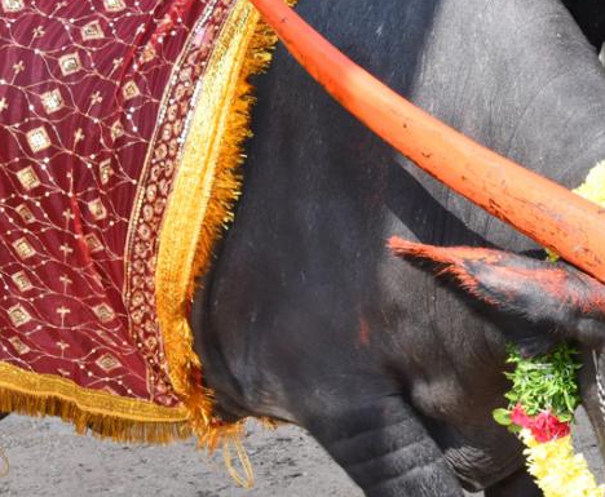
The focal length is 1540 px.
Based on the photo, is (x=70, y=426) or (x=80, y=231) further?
(x=70, y=426)

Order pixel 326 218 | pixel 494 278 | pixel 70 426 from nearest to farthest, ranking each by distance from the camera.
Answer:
1. pixel 494 278
2. pixel 326 218
3. pixel 70 426

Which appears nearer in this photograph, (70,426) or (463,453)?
(463,453)

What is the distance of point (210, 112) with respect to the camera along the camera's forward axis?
260 centimetres

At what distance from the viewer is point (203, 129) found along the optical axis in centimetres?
260

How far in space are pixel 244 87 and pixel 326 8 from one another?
0.72 feet

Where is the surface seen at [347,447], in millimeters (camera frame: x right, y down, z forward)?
(76, 339, 2621)

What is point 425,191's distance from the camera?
2.52 m

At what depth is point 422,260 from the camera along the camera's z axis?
2.30 m

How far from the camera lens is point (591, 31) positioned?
887 centimetres

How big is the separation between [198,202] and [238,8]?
34cm

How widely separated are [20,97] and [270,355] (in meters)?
0.65

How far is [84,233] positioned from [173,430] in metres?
0.42

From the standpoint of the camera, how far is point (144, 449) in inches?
187

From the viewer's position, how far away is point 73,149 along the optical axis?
2.73 metres

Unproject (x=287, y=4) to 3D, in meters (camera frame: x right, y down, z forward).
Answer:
(-0.02, -0.40, 2.55)

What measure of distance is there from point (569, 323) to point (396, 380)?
0.50 meters

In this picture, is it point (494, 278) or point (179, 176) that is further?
point (179, 176)

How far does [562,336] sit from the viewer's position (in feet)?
7.36

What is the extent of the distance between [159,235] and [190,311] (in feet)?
0.53

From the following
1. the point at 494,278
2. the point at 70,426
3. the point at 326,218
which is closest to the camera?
the point at 494,278

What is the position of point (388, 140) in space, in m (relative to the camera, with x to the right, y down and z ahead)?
(0.13, -0.16, 2.27)

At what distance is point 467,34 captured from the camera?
8.52 feet
